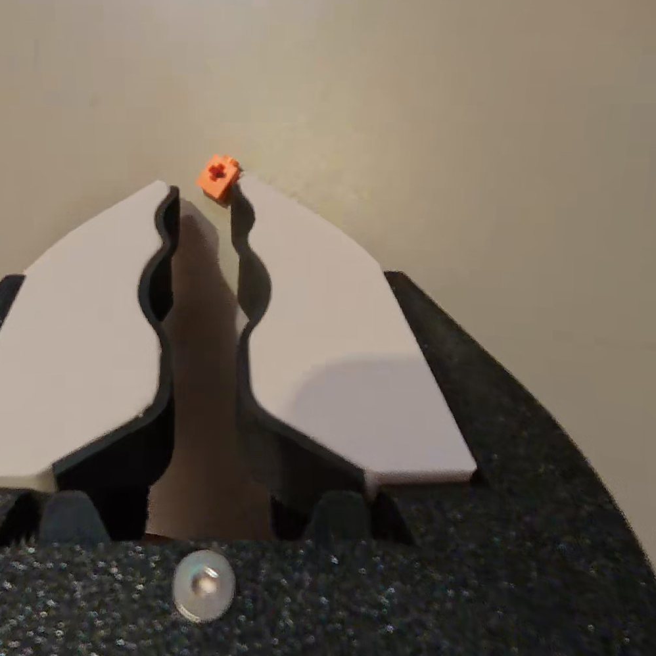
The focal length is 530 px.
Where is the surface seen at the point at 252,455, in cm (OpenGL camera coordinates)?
(-1.2, -1.8, -8.1)

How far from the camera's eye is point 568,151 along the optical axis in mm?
137

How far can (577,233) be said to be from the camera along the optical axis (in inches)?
5.46

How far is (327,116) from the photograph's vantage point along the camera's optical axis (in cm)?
13.9

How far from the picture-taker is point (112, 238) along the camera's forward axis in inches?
3.75

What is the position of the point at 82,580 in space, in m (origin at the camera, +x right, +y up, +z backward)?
(-0.024, -0.023, -0.052)

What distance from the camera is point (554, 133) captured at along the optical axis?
5.40 inches

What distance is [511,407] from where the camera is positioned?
82mm

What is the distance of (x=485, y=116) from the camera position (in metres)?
0.14

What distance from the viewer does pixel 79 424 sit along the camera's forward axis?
0.07 meters

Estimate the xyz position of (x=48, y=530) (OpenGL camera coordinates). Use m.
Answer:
(-0.031, -0.021, -0.057)

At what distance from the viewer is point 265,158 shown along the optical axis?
0.460 feet
